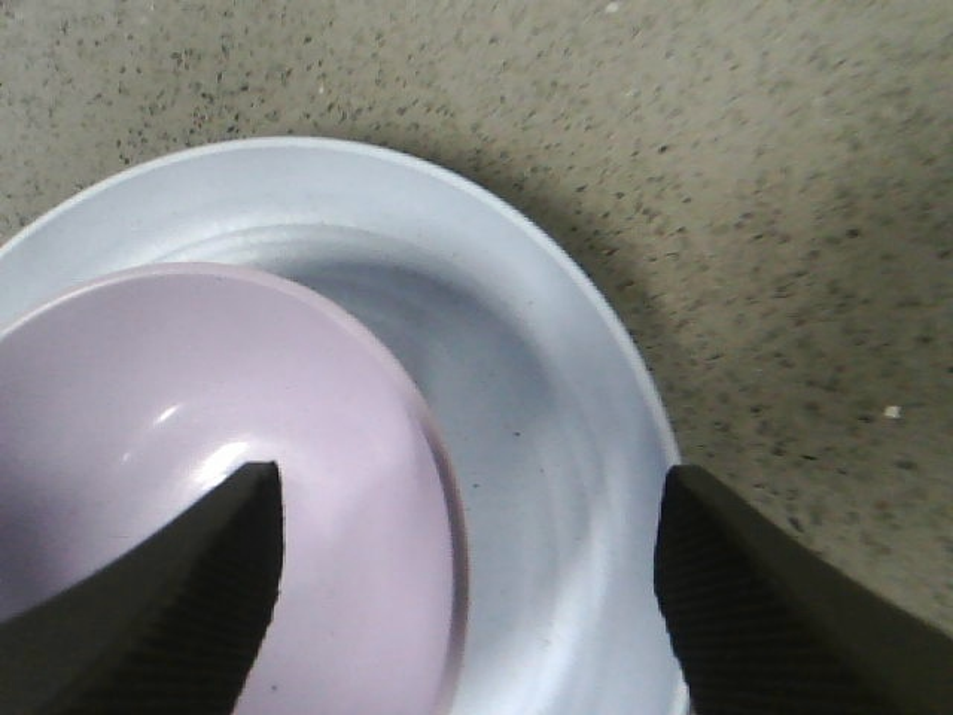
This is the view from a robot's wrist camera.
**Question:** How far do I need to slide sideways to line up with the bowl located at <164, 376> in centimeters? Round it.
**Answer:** Left 8 centimetres.

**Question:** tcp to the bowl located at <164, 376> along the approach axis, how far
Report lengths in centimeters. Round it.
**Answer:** 7 centimetres.

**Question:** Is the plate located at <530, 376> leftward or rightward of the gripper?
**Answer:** Right.

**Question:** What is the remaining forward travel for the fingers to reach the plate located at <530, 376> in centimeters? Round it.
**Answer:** 7 centimetres.

